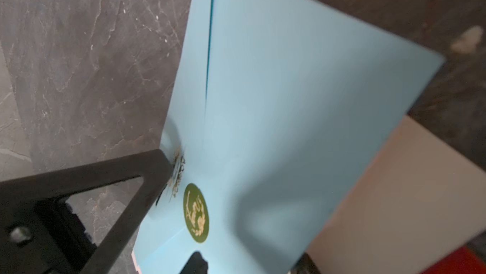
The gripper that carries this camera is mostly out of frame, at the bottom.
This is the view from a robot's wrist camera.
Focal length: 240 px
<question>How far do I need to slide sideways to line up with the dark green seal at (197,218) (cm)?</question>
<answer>3.6 cm to the left</answer>
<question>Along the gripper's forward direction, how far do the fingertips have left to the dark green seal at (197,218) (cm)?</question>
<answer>4.8 cm</answer>
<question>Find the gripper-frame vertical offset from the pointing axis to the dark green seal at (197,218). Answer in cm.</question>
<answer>2.8 cm down</answer>
